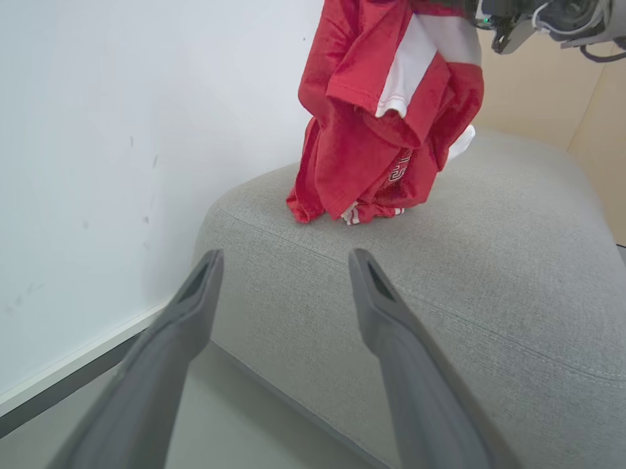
(1) Q: distance between the sofa near (x=486, y=279) and the clothing near (x=368, y=144) in m?
Solution: 0.184 metres
(2) The sofa near (x=486, y=279) nearer to the lens than the point at (x=548, y=381)? Write 1 for yes and 0 for no.
Solution: 0
(3) Estimate depth: the white wall near (x=30, y=163). Give it in m.
Solution: 0.347 metres
(4) What's the range from the camera to the clothing near (x=368, y=144) in m?
Solution: 0.349 metres
(5) camera to the point at (x=353, y=206) distance pls
Give it in m.
Solution: 0.375 metres
(6) I'd like to know the distance between the point at (x=467, y=239) and the white wall near (x=30, y=163). Give it in m.
Solution: 0.526 metres
(7) For the point at (x=150, y=239) and the point at (x=550, y=305), which is farther from the camera?
Solution: The point at (x=150, y=239)
(8) What distance separates the point at (x=467, y=239) from the camera in m?
Solution: 0.384 metres
